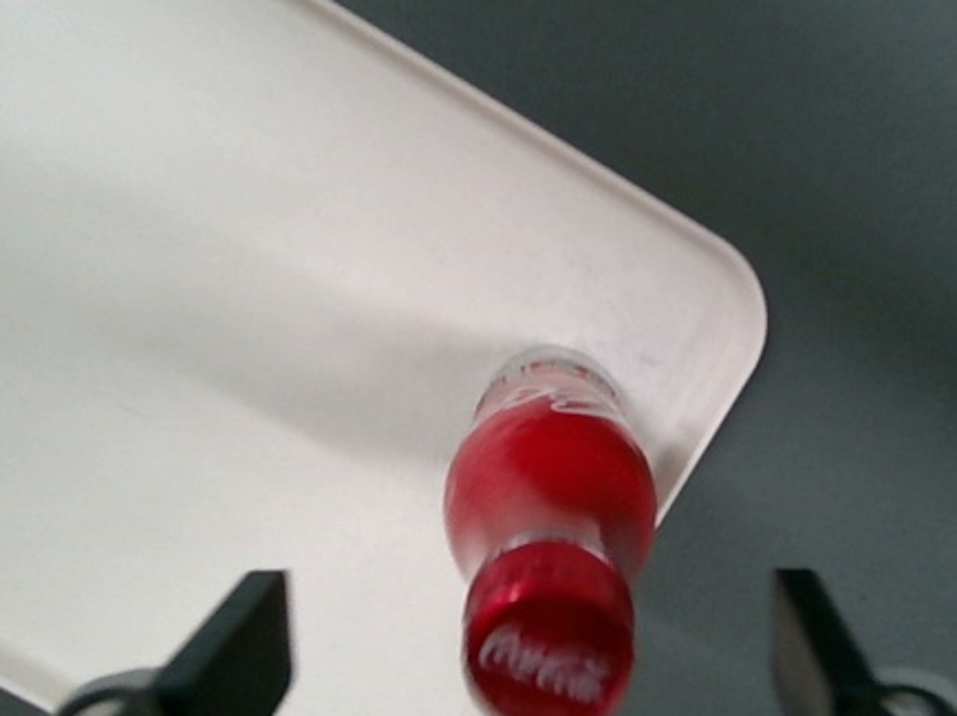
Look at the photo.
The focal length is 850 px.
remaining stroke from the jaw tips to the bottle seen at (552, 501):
0.03 m
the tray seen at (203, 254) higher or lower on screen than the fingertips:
higher
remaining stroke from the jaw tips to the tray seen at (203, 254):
0.16 m
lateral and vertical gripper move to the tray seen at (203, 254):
left 0.12 m and up 0.05 m
